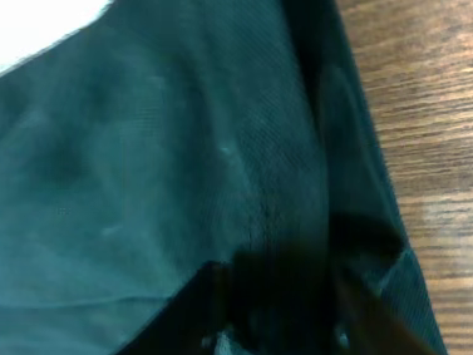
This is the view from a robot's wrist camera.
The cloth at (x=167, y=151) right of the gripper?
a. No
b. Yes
a
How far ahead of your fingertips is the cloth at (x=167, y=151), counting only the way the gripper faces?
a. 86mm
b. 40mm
b
